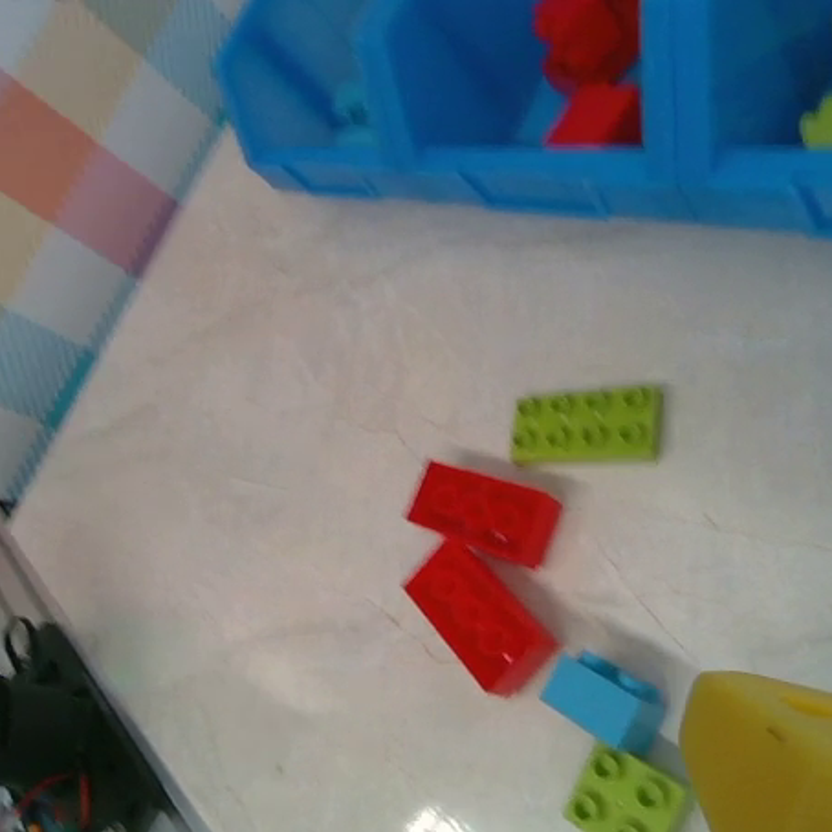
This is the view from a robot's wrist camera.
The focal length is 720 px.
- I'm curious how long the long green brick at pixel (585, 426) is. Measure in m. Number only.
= 0.064
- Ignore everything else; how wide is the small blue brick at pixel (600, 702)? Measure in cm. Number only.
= 2.5
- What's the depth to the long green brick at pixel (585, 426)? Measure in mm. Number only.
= 311
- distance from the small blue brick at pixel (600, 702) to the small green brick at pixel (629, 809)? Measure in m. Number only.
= 0.035
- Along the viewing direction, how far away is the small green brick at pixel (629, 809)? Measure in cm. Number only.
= 24.1
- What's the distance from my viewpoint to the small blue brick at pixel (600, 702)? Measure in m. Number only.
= 0.248
